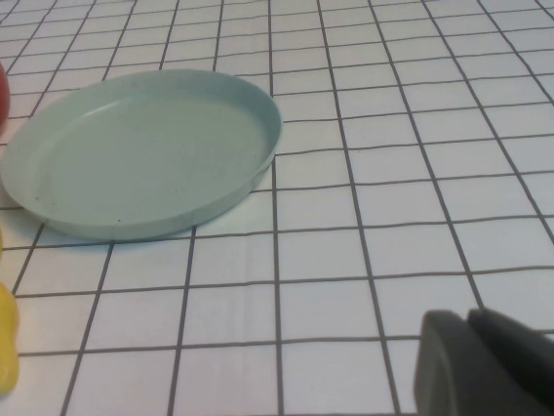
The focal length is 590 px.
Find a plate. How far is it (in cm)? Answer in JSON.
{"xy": [140, 155], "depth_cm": 39.4}
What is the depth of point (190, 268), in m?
0.315
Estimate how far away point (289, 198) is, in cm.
34.8
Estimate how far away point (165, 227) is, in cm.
32.6
